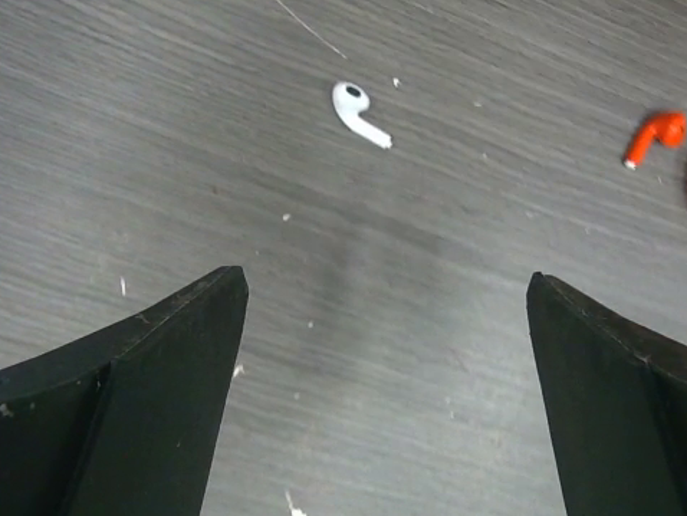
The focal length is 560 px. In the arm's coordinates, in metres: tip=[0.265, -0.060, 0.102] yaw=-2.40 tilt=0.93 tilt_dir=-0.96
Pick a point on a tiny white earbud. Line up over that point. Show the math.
Tiny white earbud: at (349, 98)
Where the gripper would land: (349, 267)
Offset right in the picture ≈ -0.003 m
Offset up in the picture ≈ 0.066 m
Picture right, in the arm's axes = (cos(yaw), sin(yaw)) = (cos(-2.40), sin(-2.40)) = (-0.737, -0.675)
Picture up, in the arm's axes = (-sin(yaw), cos(yaw)) = (0.675, -0.737)
Move = offset right * picture right + offset up * picture up = -0.003 * (-0.737, -0.675) + 0.066 * (0.675, -0.737) = (0.047, -0.047) m
Goal = tip + move = (0.265, -0.060) + (0.047, -0.047) = (0.312, -0.107) m
Distance to move = sqrt(0.047^2 + (-0.047)^2) = 0.066 m
Lined up before the move (within 0.02 m)? 0.066 >= 0.02, so no
